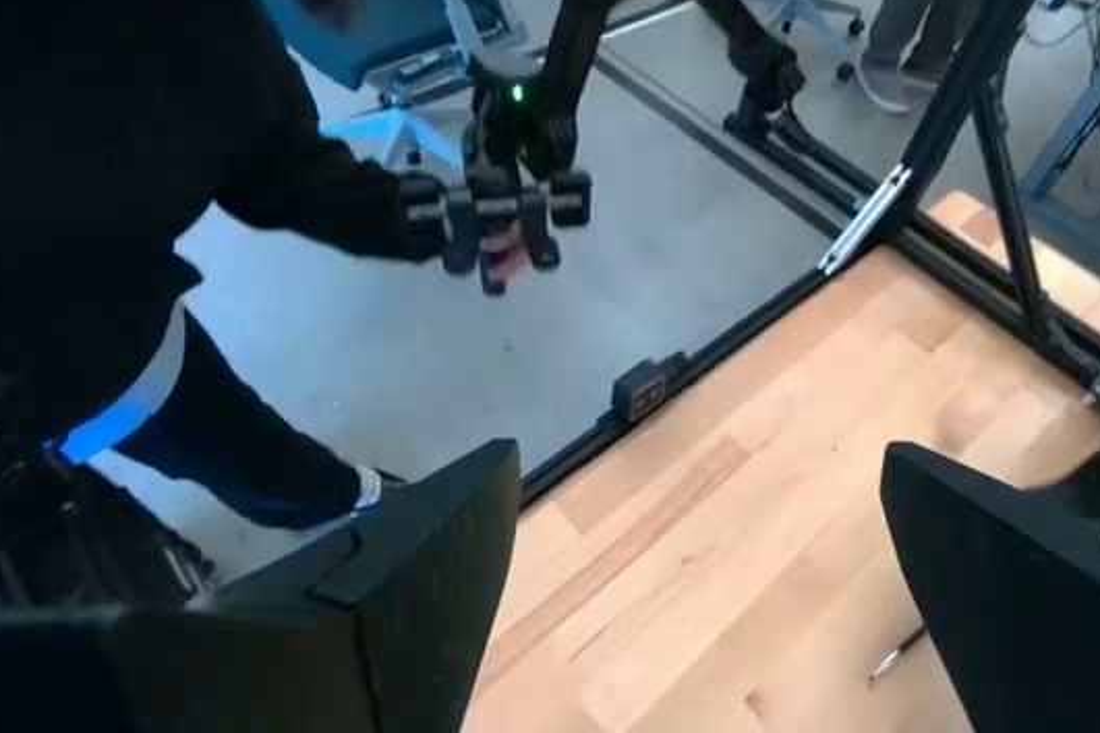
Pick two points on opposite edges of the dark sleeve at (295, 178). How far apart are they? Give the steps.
Actual size: about 11.3 cm
Edge pixels: (245, 221), (340, 141)
Size in pixels = sqrt((340 - 245)^2 + (221 - 141)^2) = 124 px
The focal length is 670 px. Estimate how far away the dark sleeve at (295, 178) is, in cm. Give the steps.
Distance = focal length * actual size / size in pixels = 670 * 11.3 / 124 = 61.1 cm
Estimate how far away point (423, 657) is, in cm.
7.1
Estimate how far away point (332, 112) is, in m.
2.117
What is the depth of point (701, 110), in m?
2.465
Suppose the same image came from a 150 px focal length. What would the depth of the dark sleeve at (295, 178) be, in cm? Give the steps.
Distance = focal length * actual size / size in pixels = 150 * 11.3 / 124 = 13.7 cm
